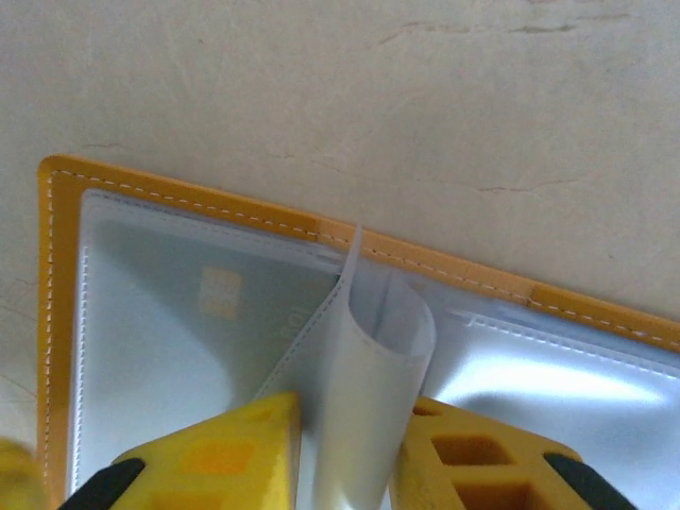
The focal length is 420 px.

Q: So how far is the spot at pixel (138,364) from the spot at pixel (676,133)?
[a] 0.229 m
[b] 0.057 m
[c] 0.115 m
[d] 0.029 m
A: [c] 0.115 m
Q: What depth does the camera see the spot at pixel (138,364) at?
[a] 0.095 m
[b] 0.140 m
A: [a] 0.095 m
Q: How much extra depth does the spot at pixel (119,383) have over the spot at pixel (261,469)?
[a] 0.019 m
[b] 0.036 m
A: [b] 0.036 m
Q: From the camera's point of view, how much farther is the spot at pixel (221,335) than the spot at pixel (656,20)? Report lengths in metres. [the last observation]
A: 0.023 m
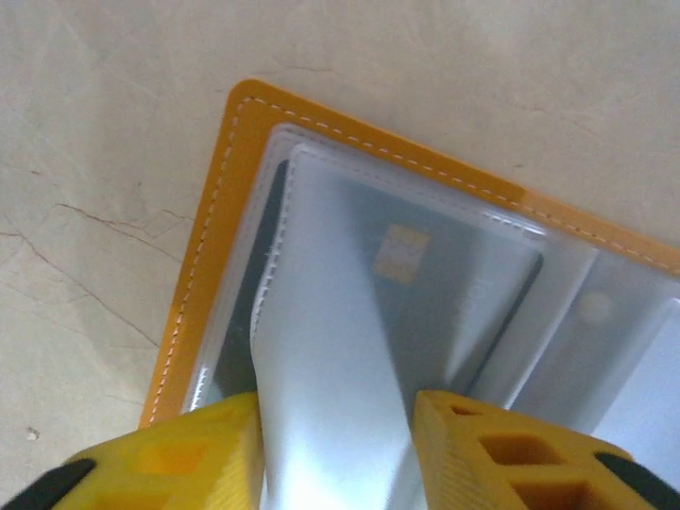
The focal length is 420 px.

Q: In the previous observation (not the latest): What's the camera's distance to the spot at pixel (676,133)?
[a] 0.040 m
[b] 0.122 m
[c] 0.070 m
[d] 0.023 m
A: [c] 0.070 m
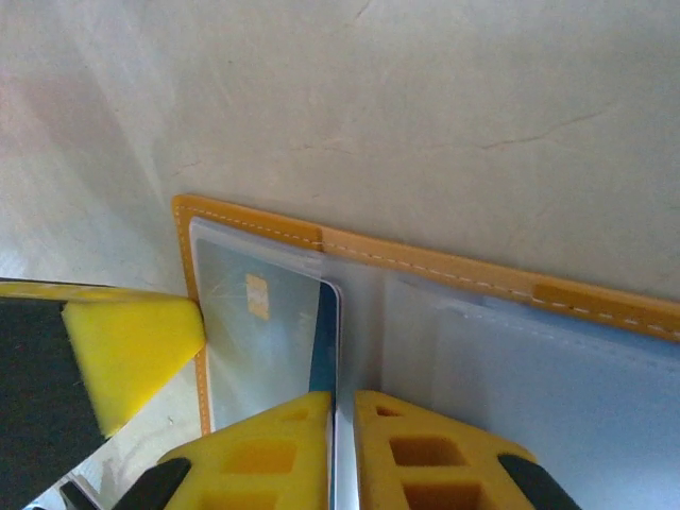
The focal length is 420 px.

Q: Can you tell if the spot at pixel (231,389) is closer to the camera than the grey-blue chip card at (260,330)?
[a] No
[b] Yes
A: [a] No
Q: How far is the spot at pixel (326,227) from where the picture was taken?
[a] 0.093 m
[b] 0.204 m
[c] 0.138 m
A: [a] 0.093 m
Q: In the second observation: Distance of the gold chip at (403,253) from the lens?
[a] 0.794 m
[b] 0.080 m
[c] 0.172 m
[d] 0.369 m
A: [b] 0.080 m
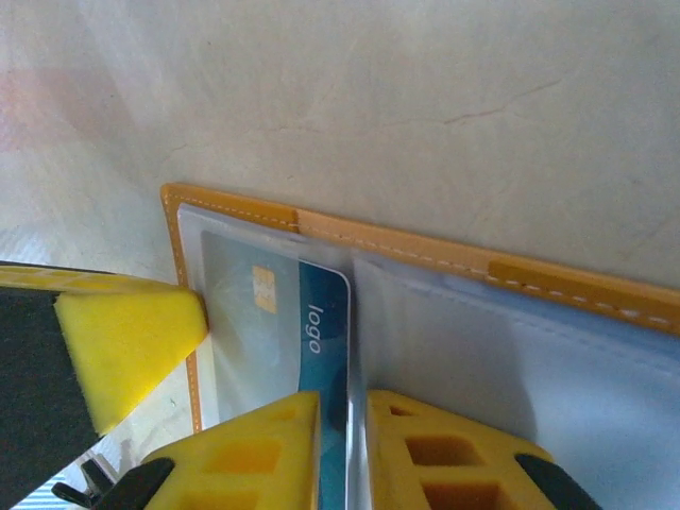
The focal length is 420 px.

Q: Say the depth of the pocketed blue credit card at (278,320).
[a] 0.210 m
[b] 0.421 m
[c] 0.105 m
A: [c] 0.105 m
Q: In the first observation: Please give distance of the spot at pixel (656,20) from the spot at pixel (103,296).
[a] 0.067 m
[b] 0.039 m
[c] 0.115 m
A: [c] 0.115 m
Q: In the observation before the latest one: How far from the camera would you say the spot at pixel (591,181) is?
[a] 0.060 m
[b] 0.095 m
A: [a] 0.060 m
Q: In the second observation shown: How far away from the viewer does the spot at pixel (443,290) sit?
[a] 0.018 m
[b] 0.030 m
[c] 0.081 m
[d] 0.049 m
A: [c] 0.081 m
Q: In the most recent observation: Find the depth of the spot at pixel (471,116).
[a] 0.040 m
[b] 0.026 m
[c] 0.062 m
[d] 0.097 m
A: [c] 0.062 m
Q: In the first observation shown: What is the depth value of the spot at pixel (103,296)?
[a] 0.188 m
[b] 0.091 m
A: [b] 0.091 m
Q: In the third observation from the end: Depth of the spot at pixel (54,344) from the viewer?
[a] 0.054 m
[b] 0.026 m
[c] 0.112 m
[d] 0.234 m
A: [c] 0.112 m
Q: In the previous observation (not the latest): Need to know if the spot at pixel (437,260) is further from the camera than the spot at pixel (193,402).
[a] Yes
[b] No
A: [b] No
